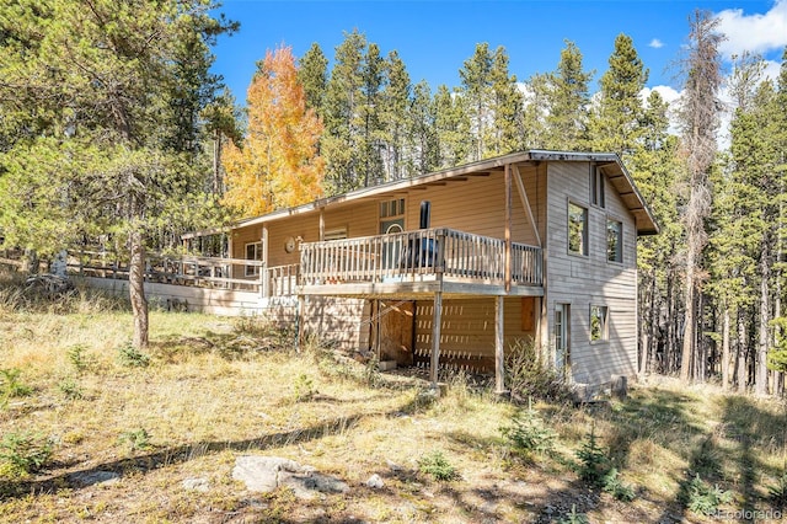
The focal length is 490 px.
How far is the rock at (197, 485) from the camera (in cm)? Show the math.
Endpoints: (181, 484), (209, 485)
Actual span ≈ 29.1 cm
Span in pixels = √((209 - 181)² + (485 - 484)²) = 28 px
Depth = focal length × actual span / span in pixels = 490 × 29.1 / 28 = 509.2 cm
